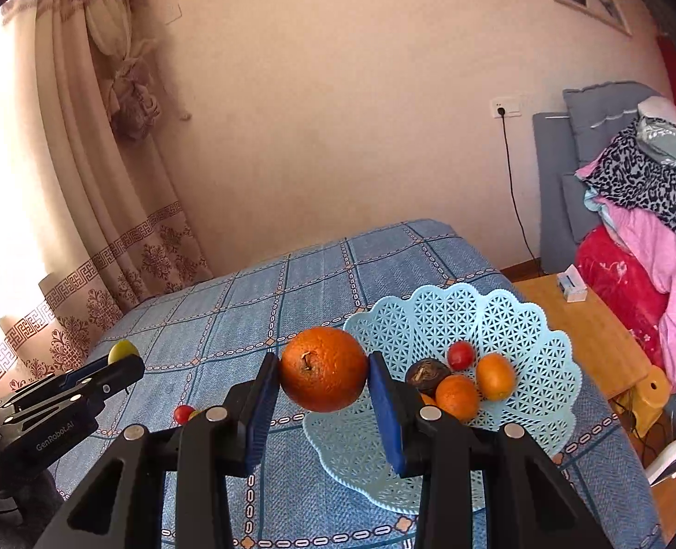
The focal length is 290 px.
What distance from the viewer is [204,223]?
1.195 m

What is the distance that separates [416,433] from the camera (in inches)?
2.83

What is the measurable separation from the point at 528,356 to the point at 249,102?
1212 mm

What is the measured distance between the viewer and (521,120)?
3.342 ft

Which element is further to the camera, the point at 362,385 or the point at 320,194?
the point at 320,194

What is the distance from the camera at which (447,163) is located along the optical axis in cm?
113.5

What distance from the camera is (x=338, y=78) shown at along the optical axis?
95.5cm

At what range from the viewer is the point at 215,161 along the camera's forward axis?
1.076 meters

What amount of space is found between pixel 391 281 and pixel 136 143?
111.8 cm

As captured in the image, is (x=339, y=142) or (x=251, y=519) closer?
(x=251, y=519)

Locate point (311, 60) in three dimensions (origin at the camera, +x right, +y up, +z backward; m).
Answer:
(-0.093, 0.866, -0.913)

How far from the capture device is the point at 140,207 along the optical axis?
766 mm

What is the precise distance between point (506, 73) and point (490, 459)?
1519 mm

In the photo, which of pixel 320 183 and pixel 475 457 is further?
pixel 320 183

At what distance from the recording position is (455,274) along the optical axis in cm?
37.4

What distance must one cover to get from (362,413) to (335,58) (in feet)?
3.976

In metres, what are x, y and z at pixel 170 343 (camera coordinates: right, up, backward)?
(-0.291, -0.118, -0.425)
